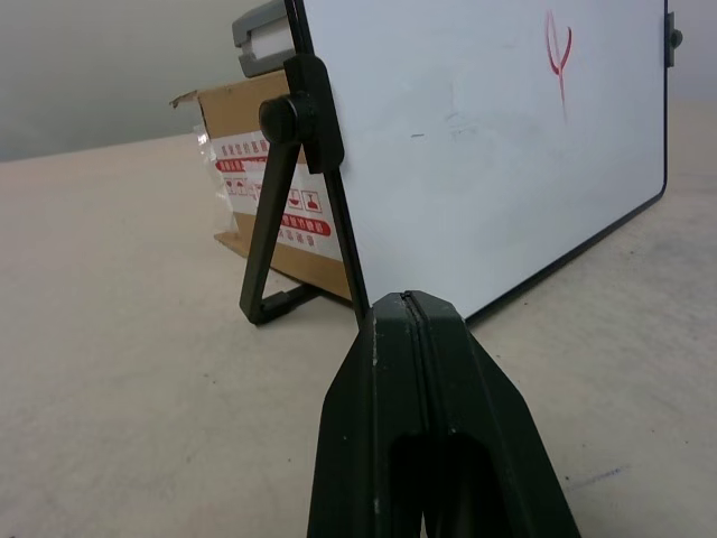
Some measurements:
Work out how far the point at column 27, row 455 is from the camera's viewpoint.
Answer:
The point at column 27, row 455 sits about 16.4 cm away.
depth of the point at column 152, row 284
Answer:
Close to 27.6 cm.
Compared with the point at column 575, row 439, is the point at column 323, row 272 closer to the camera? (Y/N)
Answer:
N
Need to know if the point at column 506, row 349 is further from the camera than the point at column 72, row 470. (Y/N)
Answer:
Y
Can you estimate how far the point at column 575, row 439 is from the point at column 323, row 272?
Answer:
13.2 cm or so.
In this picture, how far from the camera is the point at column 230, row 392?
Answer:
18.4 cm, roughly.
